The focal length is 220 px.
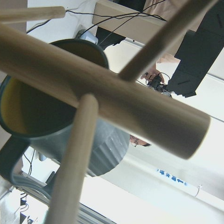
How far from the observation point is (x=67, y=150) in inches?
3.13

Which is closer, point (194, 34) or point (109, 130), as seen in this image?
point (109, 130)

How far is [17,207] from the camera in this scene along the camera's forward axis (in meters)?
0.80

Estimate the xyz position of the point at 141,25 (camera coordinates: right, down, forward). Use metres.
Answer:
(0.125, -0.366, 0.929)

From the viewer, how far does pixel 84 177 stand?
0.08 metres

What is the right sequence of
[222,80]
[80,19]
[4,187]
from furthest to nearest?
[222,80] > [80,19] > [4,187]

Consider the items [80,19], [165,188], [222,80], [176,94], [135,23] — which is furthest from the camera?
[165,188]

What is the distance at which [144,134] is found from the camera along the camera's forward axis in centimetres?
10.1

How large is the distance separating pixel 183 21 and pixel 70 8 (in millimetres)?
749

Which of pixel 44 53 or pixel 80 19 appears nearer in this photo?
pixel 44 53

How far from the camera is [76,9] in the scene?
2.607 ft

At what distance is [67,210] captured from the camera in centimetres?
6.5

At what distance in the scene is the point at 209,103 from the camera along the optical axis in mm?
2412

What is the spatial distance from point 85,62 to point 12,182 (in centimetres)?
9.4

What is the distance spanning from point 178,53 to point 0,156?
3.044ft

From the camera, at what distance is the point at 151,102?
0.322 ft

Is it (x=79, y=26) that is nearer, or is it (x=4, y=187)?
(x=4, y=187)

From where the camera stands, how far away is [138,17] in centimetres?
92.0

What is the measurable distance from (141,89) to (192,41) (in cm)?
89.3

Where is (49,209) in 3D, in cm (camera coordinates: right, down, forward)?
(-1.9, 3.0, 6.6)

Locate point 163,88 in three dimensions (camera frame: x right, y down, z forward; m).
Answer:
(0.265, -0.120, 1.148)

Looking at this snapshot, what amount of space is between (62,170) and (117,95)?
0.140 ft
